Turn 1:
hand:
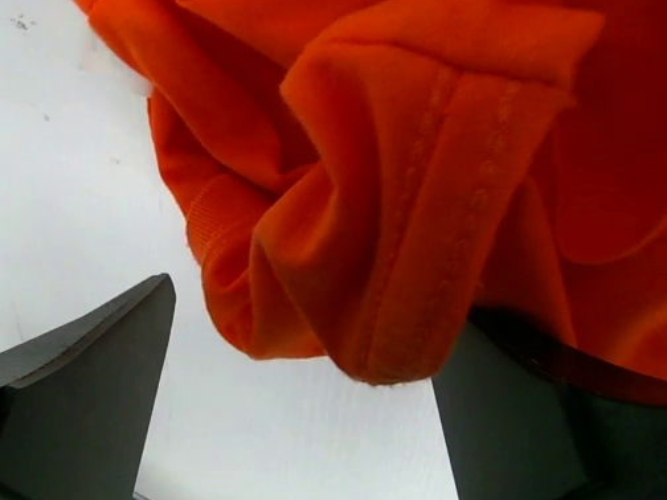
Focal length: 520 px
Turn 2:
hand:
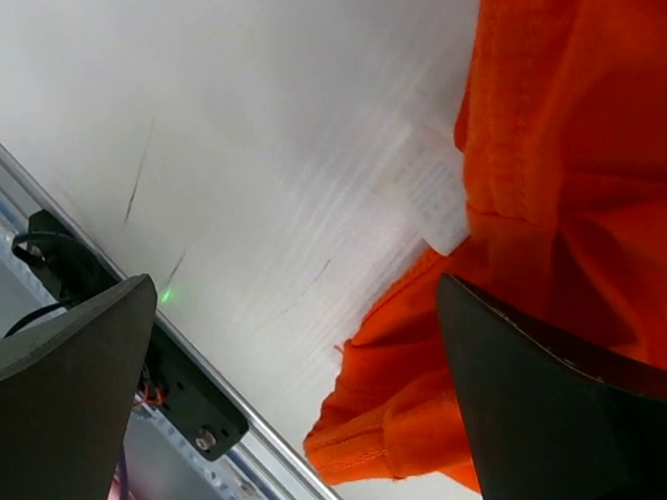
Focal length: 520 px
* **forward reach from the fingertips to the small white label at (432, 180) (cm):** 3
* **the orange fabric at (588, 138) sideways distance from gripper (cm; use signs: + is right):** +7
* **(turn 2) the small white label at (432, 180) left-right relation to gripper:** right
